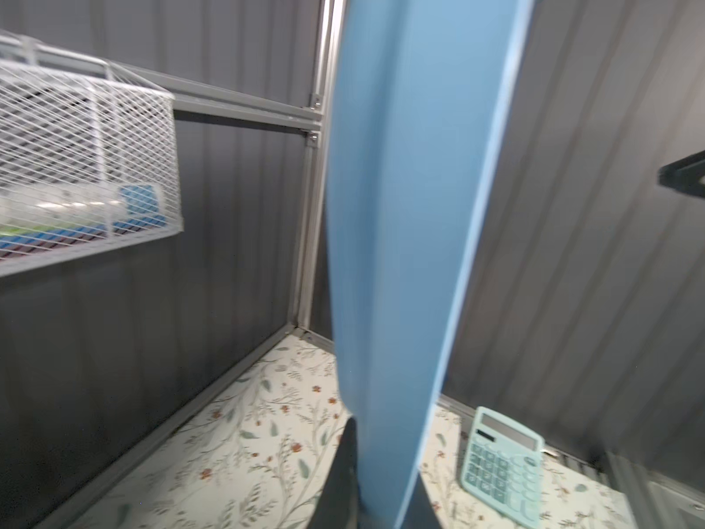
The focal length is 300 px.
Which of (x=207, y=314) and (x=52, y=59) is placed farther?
(x=207, y=314)

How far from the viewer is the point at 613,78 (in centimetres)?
40.3

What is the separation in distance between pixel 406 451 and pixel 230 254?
0.519 metres

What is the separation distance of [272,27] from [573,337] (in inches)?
27.81

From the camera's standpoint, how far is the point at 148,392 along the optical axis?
467 millimetres

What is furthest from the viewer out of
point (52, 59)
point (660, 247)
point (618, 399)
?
point (618, 399)

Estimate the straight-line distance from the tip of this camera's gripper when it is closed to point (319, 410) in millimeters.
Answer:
501

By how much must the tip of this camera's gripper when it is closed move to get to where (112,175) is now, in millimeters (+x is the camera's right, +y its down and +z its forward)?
(-192, -116, 151)

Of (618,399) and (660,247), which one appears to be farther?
(618,399)

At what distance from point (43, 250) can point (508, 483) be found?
2.023 feet

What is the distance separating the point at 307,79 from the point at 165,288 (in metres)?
0.418

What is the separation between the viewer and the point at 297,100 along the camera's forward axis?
556mm

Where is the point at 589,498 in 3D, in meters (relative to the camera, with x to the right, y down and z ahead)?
(0.402, 0.370, 0.473)

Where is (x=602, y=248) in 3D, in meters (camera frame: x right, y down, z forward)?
(0.419, -0.024, 0.467)

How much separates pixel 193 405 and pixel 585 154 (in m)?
0.757

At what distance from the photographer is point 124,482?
0.410 m

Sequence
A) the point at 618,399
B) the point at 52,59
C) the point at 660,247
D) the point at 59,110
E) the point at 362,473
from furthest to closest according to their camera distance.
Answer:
the point at 618,399 → the point at 660,247 → the point at 52,59 → the point at 59,110 → the point at 362,473

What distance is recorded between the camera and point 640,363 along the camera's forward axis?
1.602ft

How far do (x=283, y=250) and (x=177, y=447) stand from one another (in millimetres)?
367

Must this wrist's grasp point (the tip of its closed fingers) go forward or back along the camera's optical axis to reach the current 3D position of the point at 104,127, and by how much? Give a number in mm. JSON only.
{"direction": "forward", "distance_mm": 131}

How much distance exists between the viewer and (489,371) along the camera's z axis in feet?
2.028

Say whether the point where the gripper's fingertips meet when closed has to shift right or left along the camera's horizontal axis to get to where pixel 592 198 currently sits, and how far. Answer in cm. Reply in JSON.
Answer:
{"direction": "right", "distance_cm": 38.3}

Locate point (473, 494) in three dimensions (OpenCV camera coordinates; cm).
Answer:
(19.1, 33.8, 45.3)

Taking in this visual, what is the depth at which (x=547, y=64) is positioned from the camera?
43.2 centimetres

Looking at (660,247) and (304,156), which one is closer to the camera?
(660,247)

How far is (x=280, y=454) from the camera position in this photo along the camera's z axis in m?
0.470

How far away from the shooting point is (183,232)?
43.2 cm
